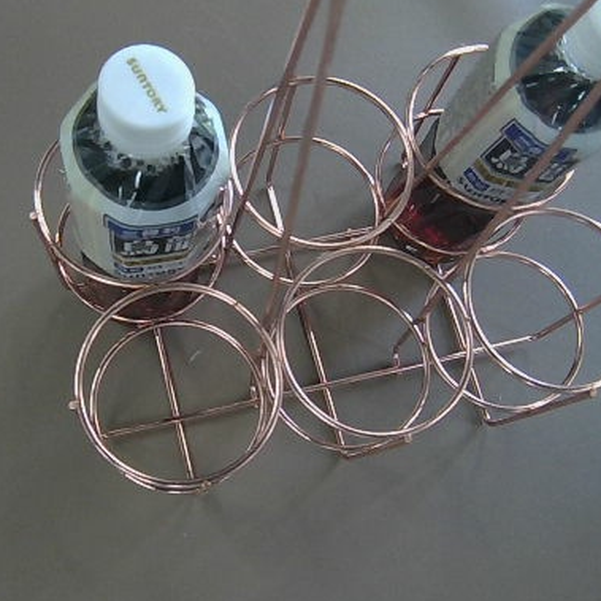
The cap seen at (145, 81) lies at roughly 22.5 centimetres from the camera.
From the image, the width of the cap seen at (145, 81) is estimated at 2.9 centimetres.
